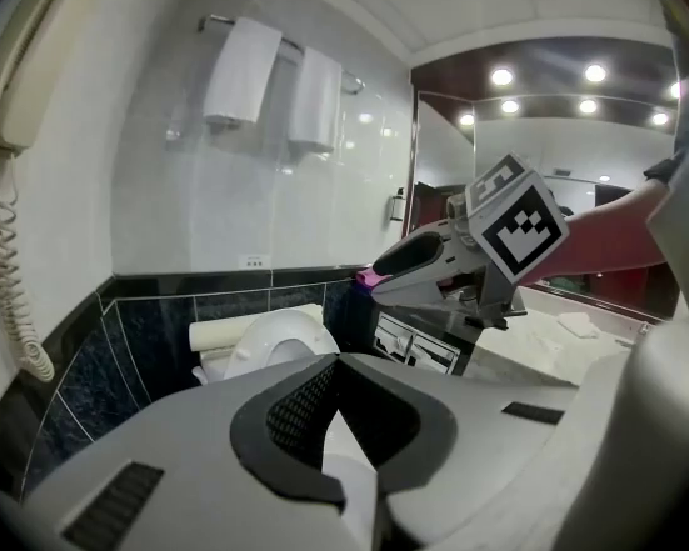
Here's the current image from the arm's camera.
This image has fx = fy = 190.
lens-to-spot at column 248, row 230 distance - 50.7cm
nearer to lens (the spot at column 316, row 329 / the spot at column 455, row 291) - The spot at column 455, row 291
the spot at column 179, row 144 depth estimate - 31.3cm
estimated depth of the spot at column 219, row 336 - 44.8cm
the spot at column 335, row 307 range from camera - 82.5cm
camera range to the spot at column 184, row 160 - 33.7cm
